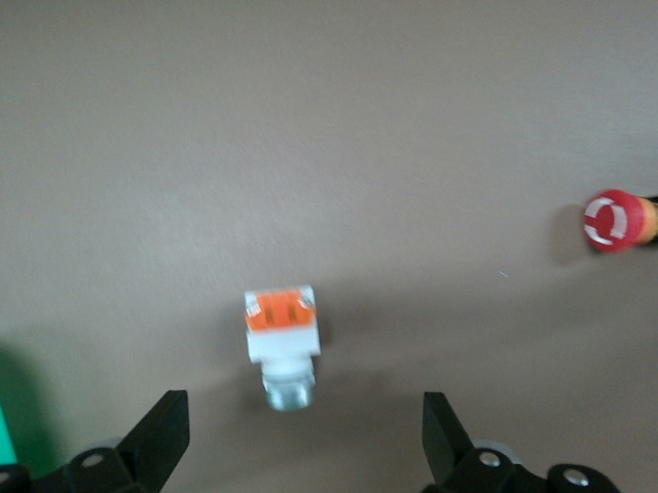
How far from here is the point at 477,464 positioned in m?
0.103

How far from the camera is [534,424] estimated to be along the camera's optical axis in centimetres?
24.7

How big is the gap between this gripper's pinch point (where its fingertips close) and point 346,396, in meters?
0.080

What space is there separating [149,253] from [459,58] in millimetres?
227

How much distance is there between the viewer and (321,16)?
0.248 m

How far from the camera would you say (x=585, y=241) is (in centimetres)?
25.7

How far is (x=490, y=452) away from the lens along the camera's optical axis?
10.6 centimetres

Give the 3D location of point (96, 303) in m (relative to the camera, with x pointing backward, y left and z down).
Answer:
(-0.226, 0.135, 0.030)

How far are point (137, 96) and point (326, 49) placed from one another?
4.63 inches

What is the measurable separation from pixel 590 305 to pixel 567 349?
3.3cm

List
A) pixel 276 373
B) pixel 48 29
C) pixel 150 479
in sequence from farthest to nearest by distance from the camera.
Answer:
1. pixel 48 29
2. pixel 276 373
3. pixel 150 479

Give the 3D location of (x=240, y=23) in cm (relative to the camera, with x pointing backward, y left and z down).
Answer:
(-24.3, 5.7, -14.0)

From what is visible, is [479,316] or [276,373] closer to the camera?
[276,373]

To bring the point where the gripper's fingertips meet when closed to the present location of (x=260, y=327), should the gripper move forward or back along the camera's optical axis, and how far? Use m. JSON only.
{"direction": "forward", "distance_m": 0.043}

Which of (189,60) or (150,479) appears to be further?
(189,60)

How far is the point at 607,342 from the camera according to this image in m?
0.255

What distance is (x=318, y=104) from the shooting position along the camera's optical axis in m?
0.245

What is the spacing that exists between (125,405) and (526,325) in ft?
0.803

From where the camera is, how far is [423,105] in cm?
25.1

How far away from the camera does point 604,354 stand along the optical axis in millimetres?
254

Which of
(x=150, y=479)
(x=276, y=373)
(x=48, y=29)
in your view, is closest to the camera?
(x=150, y=479)

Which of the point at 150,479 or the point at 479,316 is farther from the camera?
the point at 479,316

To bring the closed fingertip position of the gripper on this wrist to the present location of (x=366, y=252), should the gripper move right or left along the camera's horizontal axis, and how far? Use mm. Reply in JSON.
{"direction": "right", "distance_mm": 31}

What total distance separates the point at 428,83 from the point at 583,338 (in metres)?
0.191

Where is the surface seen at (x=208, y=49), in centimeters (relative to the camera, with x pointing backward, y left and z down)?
(-24.0, 7.5, -12.2)

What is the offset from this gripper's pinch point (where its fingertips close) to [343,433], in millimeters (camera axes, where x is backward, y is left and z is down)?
(-72, -17, 47)

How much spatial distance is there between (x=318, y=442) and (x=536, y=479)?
0.503 ft
